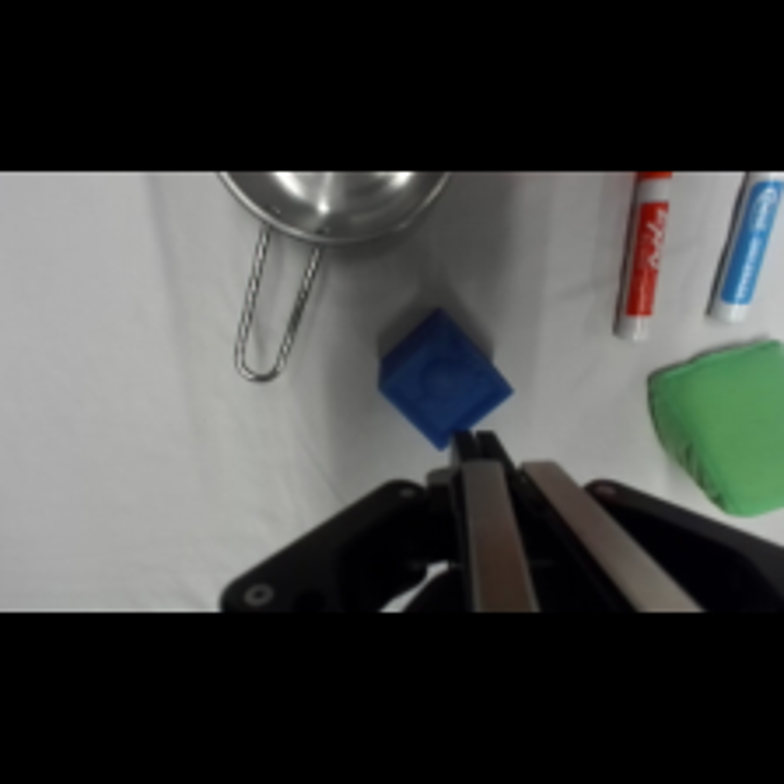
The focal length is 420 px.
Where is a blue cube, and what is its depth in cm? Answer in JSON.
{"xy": [446, 372], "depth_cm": 24.2}
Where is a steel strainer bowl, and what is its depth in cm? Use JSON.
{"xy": [334, 197], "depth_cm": 25.4}
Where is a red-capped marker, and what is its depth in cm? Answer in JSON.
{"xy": [645, 253], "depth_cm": 25.7}
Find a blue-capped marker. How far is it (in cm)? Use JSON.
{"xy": [750, 246], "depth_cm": 25.6}
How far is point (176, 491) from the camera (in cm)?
31.9
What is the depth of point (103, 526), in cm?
32.7
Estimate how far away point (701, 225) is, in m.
0.265
